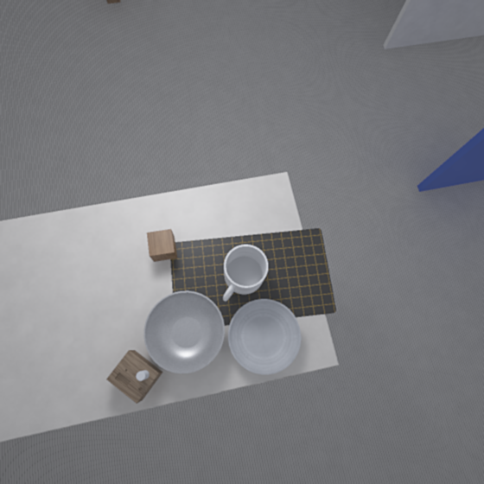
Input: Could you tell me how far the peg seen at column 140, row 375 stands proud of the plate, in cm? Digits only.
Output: 4.1
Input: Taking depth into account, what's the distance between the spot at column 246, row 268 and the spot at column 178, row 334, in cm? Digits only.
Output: 22.2
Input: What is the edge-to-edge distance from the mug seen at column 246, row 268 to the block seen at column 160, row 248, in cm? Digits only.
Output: 12.0
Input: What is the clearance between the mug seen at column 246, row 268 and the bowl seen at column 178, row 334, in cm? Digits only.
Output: 2.1
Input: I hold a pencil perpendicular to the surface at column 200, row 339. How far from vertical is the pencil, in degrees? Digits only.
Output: 5
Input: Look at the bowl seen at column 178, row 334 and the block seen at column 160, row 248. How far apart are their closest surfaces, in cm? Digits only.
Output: 9.3
